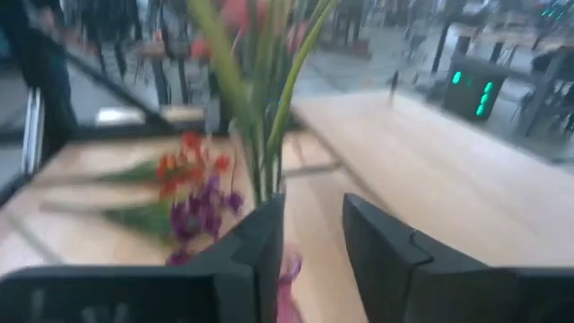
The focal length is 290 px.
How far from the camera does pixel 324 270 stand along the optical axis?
34.9 centimetres

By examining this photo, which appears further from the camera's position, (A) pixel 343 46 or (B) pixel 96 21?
(A) pixel 343 46

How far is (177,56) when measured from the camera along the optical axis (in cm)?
41.0

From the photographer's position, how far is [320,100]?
455mm

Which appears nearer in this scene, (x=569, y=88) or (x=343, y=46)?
(x=569, y=88)

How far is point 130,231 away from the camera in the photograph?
15.49 inches

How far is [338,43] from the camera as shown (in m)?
4.926

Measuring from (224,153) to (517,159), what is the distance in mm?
466

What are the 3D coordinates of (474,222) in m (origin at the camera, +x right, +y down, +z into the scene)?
(0.141, 0.047, 0.214)

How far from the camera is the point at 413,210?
225 millimetres

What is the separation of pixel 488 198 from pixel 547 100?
356.7cm

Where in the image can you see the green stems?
[260, 135]

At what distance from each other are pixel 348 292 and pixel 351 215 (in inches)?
10.64

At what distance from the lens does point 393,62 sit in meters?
4.595

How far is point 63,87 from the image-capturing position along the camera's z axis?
1.919 feet

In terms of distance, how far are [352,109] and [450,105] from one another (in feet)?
11.585

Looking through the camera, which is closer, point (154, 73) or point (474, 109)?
point (154, 73)

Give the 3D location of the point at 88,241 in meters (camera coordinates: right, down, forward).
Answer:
(-0.257, 0.108, 0.375)
